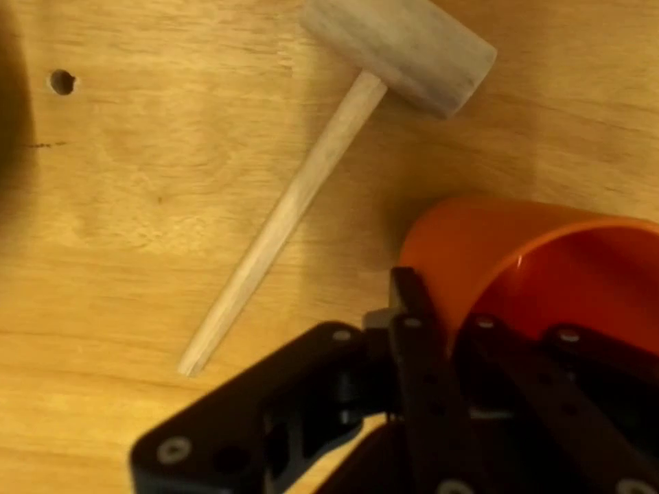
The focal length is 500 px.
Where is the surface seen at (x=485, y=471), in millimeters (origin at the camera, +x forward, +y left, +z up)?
(73, -23, -33)

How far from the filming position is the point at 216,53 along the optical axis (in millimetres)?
195

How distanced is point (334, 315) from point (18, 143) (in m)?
0.152

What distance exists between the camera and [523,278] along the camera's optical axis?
0.210 m

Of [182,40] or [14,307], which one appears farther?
[14,307]

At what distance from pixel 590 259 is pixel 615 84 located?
0.070 m

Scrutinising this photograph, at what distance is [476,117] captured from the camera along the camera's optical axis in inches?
7.83

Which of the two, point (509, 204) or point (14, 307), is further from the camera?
point (14, 307)

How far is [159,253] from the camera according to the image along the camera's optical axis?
0.223m

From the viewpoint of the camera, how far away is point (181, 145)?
0.680ft

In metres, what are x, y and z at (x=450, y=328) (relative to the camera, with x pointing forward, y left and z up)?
(0.129, -0.031, -0.021)

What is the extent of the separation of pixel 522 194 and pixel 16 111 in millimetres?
210

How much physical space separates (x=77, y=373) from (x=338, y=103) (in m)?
0.178

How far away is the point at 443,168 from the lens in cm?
20.6

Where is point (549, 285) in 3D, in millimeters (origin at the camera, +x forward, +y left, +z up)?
(198, -86, -15)

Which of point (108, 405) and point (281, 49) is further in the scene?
point (108, 405)

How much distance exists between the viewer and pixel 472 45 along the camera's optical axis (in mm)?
167

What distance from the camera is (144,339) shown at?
237mm

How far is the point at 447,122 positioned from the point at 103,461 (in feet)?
0.776

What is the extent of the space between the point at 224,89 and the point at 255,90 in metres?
0.012

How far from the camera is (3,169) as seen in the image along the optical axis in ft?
0.700
